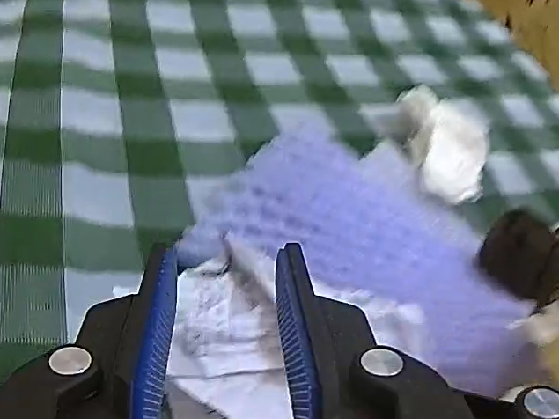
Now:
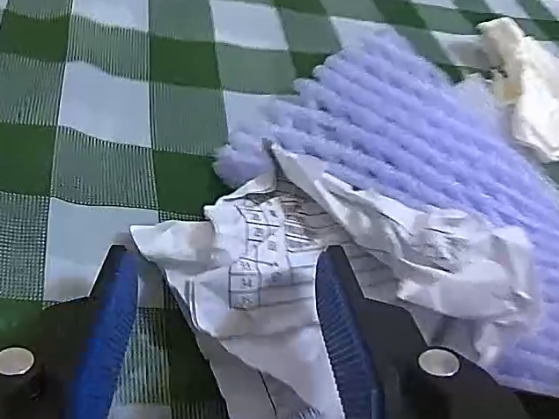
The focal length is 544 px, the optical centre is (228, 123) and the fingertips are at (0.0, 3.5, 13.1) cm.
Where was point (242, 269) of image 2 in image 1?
[195, 326]
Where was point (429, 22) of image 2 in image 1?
[357, 99]
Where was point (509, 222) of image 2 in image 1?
[417, 267]
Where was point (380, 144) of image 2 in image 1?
[306, 218]
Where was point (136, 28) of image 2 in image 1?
[112, 132]
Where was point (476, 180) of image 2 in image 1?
[388, 238]
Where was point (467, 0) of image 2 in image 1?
[390, 73]
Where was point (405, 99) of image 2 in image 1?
[324, 179]
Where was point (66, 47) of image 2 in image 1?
[60, 152]
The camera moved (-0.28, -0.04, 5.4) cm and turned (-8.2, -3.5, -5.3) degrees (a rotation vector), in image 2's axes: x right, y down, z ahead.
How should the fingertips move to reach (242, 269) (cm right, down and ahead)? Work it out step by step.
Same point in image 1: (195, 326)
Lens distortion: too large to triangulate
Depth ≈ 13.1 cm
Right of the camera = (x - centre x) × depth / focal length = (242 - 228) × 13.1 / 544 = 0.3 cm
Down from the camera = (y - centre y) × depth / focal length = (269 - 123) × 13.1 / 544 = 3.5 cm
Offset = (right, down, depth) - fingertips = (0.3, 3.5, 13.1) - (0.0, 3.5, 13.1) = (0.3, 0.0, 0.0) cm
Is that point where the fingertips would close? yes
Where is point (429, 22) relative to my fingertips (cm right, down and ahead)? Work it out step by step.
Same point in image 1: (357, 99)
Lens distortion: too large to triangulate
Depth ≈ 27.3 cm
Right of the camera ≈ 10.7 cm
Down from the camera ≈ -5.4 cm
Offset = (right, down, depth) - fingertips = (10.7, -5.4, 27.3) - (0.0, 3.5, 13.1) = (10.7, -8.9, 14.2) cm
Is that point where the fingertips would close? no
